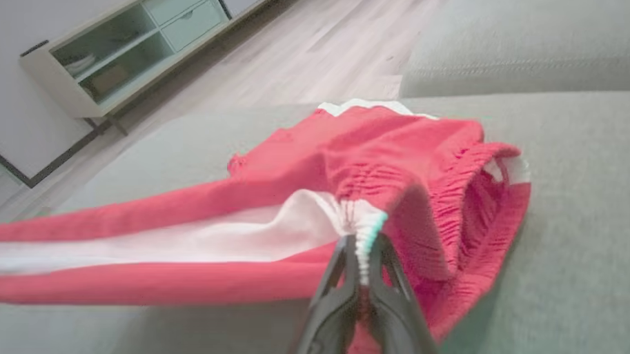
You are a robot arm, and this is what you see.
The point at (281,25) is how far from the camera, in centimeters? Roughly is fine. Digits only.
245
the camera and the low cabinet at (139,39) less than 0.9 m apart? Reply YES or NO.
NO
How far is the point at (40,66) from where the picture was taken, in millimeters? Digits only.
1822
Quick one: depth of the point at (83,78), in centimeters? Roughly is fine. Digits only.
187
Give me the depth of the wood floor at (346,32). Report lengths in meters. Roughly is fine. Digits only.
1.84
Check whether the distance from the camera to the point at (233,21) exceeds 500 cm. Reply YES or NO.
NO
